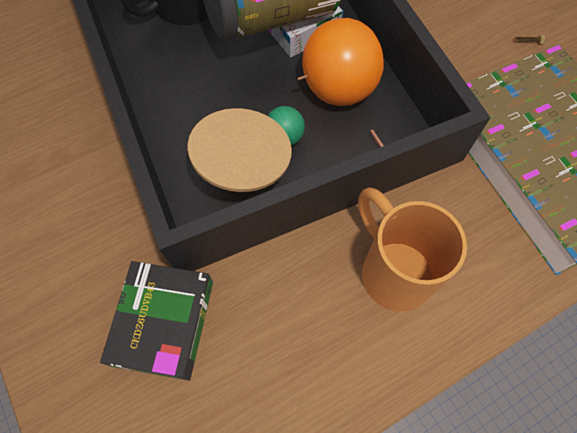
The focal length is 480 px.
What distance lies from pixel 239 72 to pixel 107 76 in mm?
146

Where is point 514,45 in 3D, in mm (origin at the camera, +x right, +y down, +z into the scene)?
(255, -192, 544)

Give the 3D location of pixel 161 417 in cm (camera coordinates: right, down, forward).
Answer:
(-10.4, 16.5, 39.6)

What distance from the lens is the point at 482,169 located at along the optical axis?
47.9 centimetres

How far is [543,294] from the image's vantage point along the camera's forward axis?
0.43 meters

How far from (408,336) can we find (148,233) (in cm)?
25.7

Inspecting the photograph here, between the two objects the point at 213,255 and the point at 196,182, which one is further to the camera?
the point at 196,182

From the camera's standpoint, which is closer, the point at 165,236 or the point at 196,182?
the point at 165,236

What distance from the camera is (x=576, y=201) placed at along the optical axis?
1.404 ft

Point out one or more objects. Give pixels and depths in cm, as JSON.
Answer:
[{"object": "coaster", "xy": [239, 150], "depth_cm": 43.4}, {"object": "bolt", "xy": [537, 40], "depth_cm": 53.8}, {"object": "mug", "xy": [410, 250], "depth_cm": 44.6}, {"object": "box", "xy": [159, 320], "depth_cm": 39.7}]

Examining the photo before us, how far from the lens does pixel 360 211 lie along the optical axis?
1.403ft

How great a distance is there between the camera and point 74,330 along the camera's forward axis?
42.4cm

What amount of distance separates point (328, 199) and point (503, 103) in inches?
7.96

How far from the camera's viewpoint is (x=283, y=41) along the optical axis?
0.53 m

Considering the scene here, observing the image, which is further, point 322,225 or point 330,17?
point 330,17

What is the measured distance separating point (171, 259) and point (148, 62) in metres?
0.26

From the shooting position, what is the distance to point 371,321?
0.42m

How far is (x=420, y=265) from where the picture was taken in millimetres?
440
